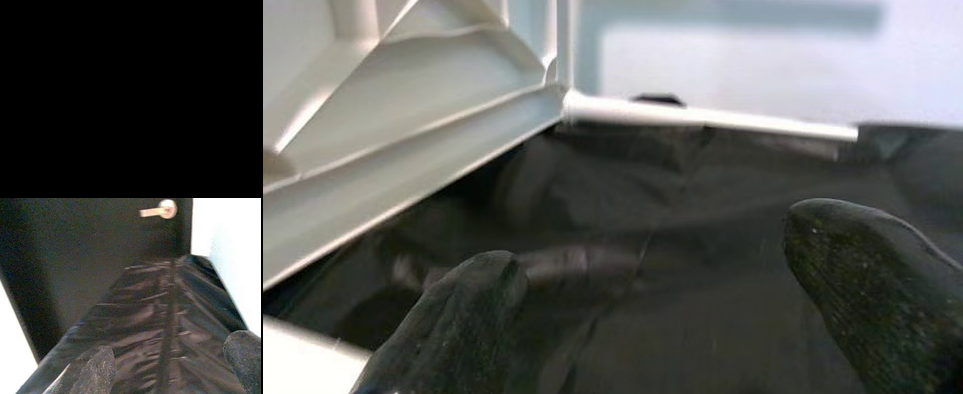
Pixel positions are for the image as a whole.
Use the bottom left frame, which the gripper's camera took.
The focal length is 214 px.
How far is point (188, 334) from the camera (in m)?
0.32
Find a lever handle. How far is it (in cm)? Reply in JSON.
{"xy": [159, 209], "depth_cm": 79.5}
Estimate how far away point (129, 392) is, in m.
0.23
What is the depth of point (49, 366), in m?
0.26
